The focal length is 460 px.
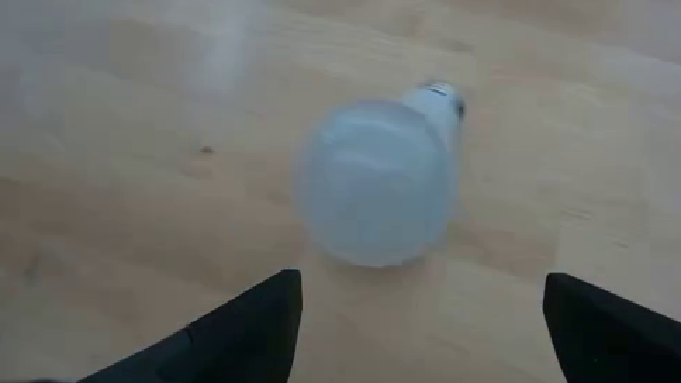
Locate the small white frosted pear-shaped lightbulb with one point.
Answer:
(377, 182)

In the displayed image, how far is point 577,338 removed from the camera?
88 mm

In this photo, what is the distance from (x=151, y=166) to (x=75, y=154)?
35 millimetres

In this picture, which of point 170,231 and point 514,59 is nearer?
point 170,231

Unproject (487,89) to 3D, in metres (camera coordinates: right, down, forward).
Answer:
(0.078, -0.054, 0.240)

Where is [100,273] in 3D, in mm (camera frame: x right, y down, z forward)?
(-90, 31, 181)

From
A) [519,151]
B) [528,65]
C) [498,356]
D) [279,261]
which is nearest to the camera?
[498,356]

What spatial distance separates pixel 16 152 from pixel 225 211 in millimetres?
100

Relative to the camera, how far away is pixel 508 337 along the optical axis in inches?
6.43

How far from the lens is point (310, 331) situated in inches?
6.55

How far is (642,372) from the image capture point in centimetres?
6.8

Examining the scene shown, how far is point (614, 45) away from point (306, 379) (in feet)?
0.835

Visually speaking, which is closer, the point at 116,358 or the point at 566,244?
the point at 116,358

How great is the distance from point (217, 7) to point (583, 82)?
213 mm

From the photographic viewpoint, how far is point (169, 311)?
0.563ft

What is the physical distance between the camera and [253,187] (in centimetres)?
20.3

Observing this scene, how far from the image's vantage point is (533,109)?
0.759 feet

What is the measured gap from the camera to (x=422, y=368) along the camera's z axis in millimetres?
158
